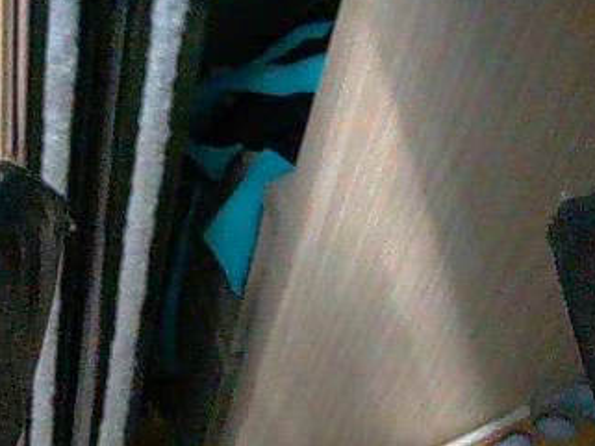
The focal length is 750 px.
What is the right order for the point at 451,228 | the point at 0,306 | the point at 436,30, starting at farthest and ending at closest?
the point at 451,228
the point at 436,30
the point at 0,306

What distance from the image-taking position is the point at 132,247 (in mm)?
318

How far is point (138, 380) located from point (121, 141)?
5.72 inches

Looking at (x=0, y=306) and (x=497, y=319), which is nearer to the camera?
(x=0, y=306)

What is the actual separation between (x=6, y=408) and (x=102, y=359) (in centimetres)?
30.2

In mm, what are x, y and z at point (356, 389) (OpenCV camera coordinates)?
(40, 117, 544)

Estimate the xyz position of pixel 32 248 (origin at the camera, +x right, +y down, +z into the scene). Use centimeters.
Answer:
(-3.0, 0.3, 8.4)

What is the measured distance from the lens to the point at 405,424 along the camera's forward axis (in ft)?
1.913

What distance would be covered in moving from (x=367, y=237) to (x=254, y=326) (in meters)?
0.100

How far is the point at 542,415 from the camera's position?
1.948ft

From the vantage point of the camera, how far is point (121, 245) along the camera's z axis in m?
0.318

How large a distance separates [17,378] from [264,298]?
1.307 feet

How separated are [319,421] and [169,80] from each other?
348 millimetres

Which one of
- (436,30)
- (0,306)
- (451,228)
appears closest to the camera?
(0,306)

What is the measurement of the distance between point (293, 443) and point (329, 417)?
3.4 centimetres

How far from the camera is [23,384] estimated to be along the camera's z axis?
0.086 metres

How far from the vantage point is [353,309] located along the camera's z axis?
49.2 centimetres

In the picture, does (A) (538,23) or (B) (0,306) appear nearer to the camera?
(B) (0,306)

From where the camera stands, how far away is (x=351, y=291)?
1.580 feet

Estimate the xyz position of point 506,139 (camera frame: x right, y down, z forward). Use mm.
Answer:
(118, -48, 438)

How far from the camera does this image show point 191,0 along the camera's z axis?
256 mm

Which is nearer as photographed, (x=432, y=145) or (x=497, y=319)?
(x=432, y=145)

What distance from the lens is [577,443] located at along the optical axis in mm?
561
